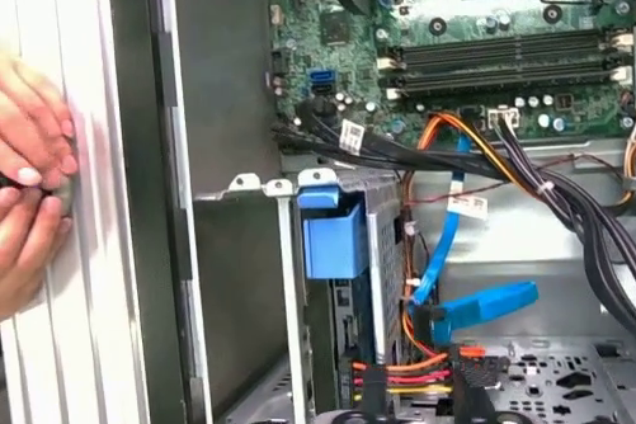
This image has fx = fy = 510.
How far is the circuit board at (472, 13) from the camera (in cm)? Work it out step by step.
True size ≈ 24.5 cm
Opposite edges: (271, 13), (635, 13)
Apparent size = 635 - 271 = 364 px
Distance from the camera = focal length · true size / apparent size = 510 · 24.5 / 364 = 34.3 cm
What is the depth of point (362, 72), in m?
0.35
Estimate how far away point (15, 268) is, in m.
0.39
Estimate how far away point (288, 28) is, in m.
0.36
